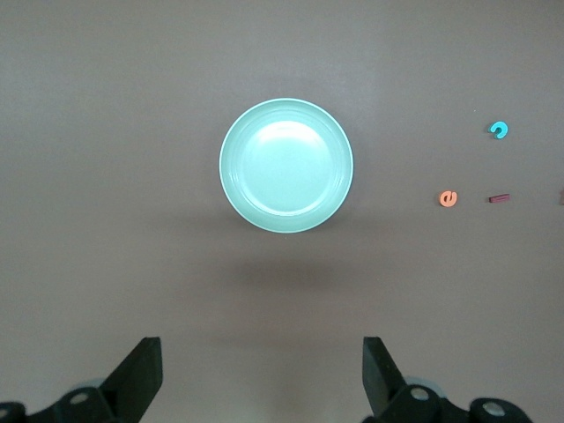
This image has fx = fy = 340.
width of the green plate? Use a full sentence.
The estimated width of the green plate is 0.196 meters.
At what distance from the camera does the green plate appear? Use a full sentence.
The green plate appears at a camera distance of 0.520 meters.
